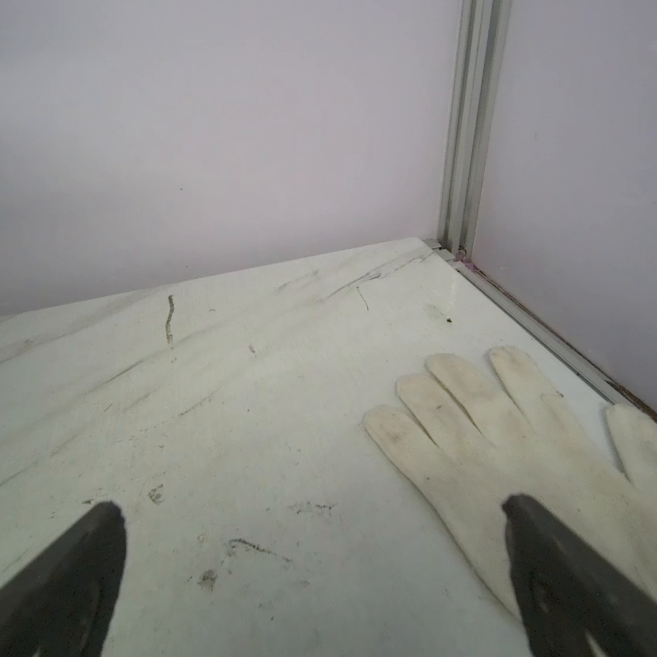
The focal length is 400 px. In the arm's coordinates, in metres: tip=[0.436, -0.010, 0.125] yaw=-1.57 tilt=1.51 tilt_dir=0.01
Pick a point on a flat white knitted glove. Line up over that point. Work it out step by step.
Flat white knitted glove: pixel (516, 438)
Going straight down, the gripper lands: below the image
Error right in the image: about 0.116 m
Error up in the image: about 0.105 m
Image right, in the arm's axes = (cos(yaw), sin(yaw)) = (cos(-1.57), sin(-1.57)) = (0.001, -1.000)
Image up, in the arm's axes = (-sin(yaw), cos(yaw)) = (1.000, 0.001)
Move = error right * image right + error up * image up = 0.116 * (0.001, -1.000) + 0.105 * (1.000, 0.001) = (0.105, -0.116) m
Target = tip + move = (0.436, -0.010) + (0.105, -0.116) = (0.541, -0.126) m
Length of the move = sqrt(0.105^2 + (-0.116)^2) = 0.156 m
Already lined up (within 0.02 m)? 0.156 >= 0.02, so no
